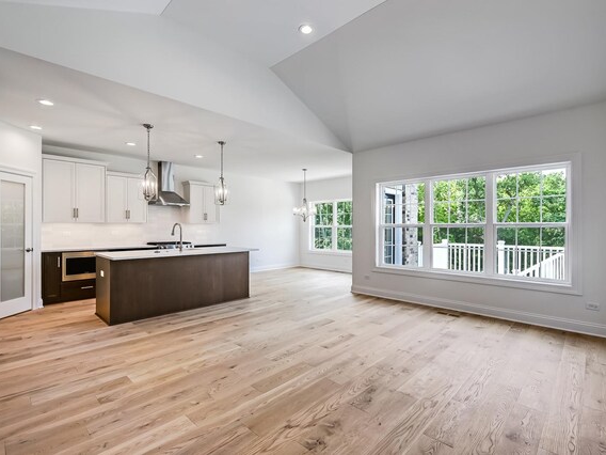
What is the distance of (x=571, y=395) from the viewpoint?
2433 mm

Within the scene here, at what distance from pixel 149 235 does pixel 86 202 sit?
1.50 m

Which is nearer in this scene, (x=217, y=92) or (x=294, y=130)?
(x=217, y=92)

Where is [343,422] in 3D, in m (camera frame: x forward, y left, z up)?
(2.10, -0.27, -1.31)

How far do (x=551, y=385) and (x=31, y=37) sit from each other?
5.24 m

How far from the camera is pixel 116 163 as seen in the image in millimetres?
6469

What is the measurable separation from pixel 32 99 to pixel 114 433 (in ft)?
12.1

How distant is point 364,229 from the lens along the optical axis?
6.10 meters

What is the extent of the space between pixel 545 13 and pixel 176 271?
532 cm

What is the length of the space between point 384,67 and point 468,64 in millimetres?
950

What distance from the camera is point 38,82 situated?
312 centimetres

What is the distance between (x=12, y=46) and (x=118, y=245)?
4.45m

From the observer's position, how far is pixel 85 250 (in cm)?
545

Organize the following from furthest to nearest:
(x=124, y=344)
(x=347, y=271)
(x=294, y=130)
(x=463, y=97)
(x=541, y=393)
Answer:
(x=347, y=271)
(x=294, y=130)
(x=463, y=97)
(x=124, y=344)
(x=541, y=393)

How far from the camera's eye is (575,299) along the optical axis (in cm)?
389

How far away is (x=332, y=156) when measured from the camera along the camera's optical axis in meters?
6.34

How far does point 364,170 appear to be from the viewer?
6.06 meters

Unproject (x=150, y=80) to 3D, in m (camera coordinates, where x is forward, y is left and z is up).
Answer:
(3.31, 1.61, 1.56)

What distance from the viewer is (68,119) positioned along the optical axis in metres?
4.16

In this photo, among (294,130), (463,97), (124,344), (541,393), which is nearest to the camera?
(541,393)

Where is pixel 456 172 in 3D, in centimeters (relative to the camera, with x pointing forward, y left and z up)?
(488, -238, 86)

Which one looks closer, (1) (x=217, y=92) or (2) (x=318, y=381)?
(2) (x=318, y=381)

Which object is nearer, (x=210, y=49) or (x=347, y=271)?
(x=210, y=49)
